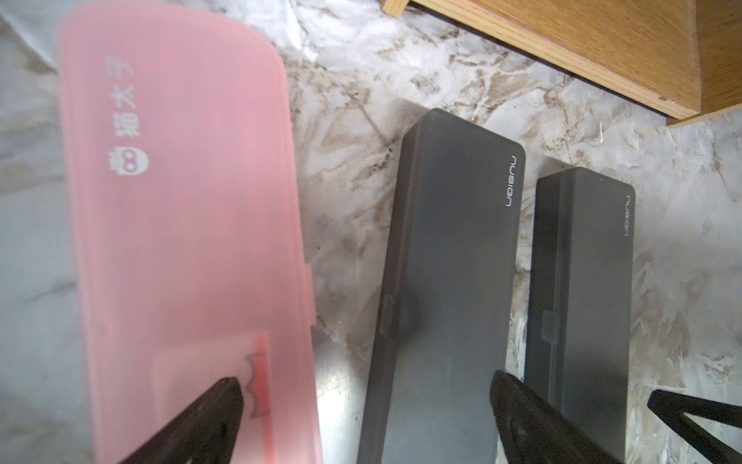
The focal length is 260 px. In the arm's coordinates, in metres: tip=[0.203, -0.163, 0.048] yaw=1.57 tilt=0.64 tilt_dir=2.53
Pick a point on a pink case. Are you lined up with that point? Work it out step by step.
Pink case: at (197, 298)
Where the gripper would land if it went straight down: (336, 351)
Error right in the image ≈ -0.057 m
Error up in the image ≈ 0.031 m
Image right, in the arm's axes = (cos(yaw), sin(yaw)) = (cos(1.57), sin(1.57)) = (0.001, 1.000)
Image up, in the arm's axes = (-sin(yaw), cos(yaw)) = (-1.000, 0.001)
Move = error right · image right + error up · image up = -0.057 · (0.001, 1.000) + 0.031 · (-1.000, 0.001) = (-0.031, -0.057) m
New position = tip + move = (0.203, -0.163) + (-0.031, -0.057) = (0.172, -0.220) m
Length of the move = √((-0.031)² + (-0.057)²) = 0.065 m
Lined up (within 0.02 m)? 0.065 ≥ 0.02, so no
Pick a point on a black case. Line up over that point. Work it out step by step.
Black case: at (583, 221)
Where the gripper would land if it went straight down: (336, 351)
Error right in the image ≈ 0.157 m
Error up in the image ≈ 0.064 m
Image right, in the arm's axes = (cos(yaw), sin(yaw)) = (cos(1.57), sin(1.57)) = (0.001, 1.000)
Image up, in the arm's axes = (-sin(yaw), cos(yaw)) = (-1.000, 0.001)
Move = error right · image right + error up · image up = 0.157 · (0.001, 1.000) + 0.064 · (-1.000, 0.001) = (-0.064, 0.157) m
New position = tip + move = (0.203, -0.163) + (-0.064, 0.157) = (0.139, -0.006) m
Length of the move = √((-0.064)² + 0.157²) = 0.170 m
Lined up before the move (within 0.02 m)? 0.170 ≥ 0.02, so no
